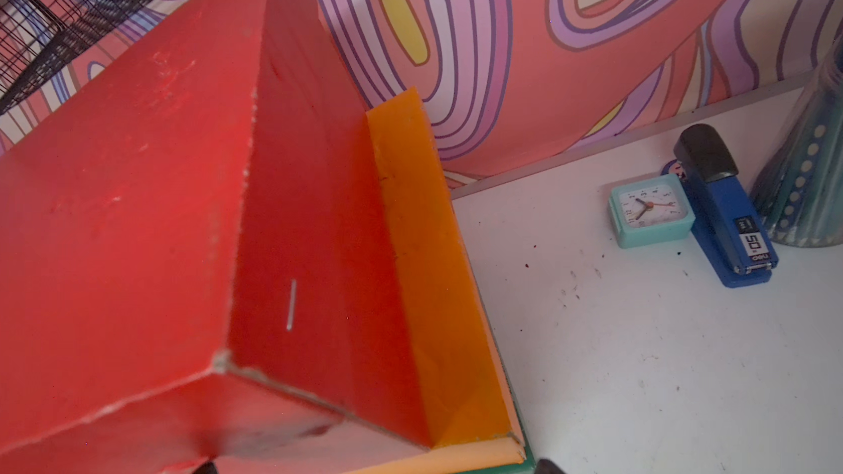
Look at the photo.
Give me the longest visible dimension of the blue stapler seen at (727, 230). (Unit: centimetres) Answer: 15.8 centimetres
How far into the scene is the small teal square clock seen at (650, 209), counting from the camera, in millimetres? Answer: 365 millimetres
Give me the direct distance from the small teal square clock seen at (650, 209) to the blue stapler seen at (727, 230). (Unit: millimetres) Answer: 66 millimetres
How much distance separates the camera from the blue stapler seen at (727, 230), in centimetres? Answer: 31.5 centimetres
